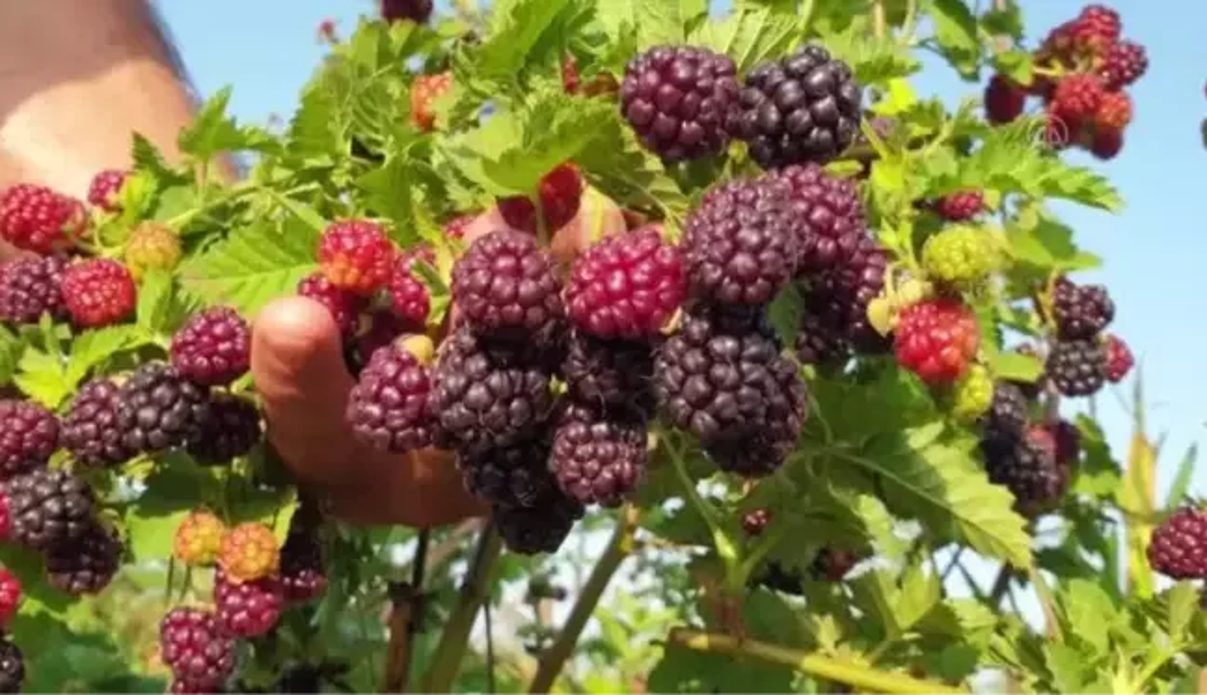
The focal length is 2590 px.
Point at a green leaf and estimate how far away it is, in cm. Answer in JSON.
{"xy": [947, 492], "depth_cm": 53.0}
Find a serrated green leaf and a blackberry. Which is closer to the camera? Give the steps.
Serrated green leaf: at (254, 265), depth ≈ 49.2 cm
Blackberry: at (727, 381), depth ≈ 40.8 cm
Depths: 40.8 < 49.2
Closer: blackberry
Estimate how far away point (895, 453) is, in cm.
53.4
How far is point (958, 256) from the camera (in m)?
0.465
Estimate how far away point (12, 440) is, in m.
0.501
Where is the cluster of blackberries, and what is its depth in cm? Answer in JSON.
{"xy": [1084, 340], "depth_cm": 72.3}
